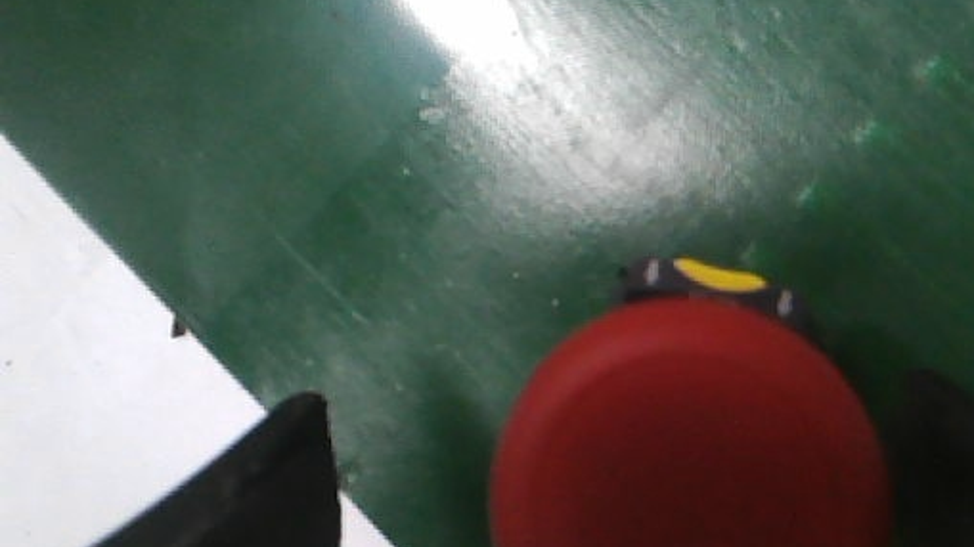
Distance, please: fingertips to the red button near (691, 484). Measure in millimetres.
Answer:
Approx. 10 millimetres.
